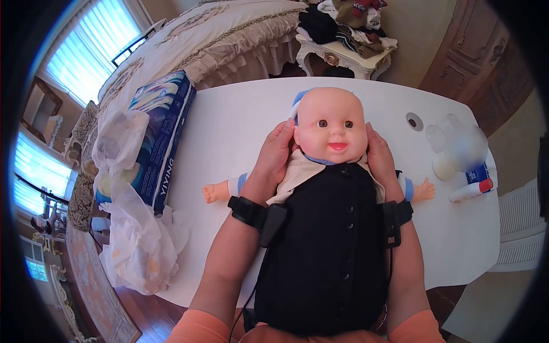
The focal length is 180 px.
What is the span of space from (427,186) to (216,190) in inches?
16.50

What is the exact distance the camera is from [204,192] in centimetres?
30.6

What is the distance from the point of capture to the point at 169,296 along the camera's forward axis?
251mm

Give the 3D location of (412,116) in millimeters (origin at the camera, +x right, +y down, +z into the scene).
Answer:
(352, -164, 362)

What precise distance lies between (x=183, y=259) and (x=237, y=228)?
17.4 cm

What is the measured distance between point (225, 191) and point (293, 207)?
5.01 inches

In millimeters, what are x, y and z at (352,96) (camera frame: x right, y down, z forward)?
(102, -118, 225)

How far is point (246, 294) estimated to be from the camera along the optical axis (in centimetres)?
27.5

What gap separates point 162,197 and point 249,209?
210 mm

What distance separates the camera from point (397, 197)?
23.7 cm

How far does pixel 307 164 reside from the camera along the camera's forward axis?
10.30 inches

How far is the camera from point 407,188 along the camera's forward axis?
10.34 inches

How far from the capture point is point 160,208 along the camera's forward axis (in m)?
0.293

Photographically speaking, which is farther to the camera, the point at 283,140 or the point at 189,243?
the point at 189,243

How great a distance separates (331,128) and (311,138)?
0.100 ft

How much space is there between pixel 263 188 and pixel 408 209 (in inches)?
9.59

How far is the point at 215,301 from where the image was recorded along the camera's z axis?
0.180m

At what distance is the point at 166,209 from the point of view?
308mm

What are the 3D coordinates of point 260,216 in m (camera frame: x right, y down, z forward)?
(-0.034, 0.060, 0.264)
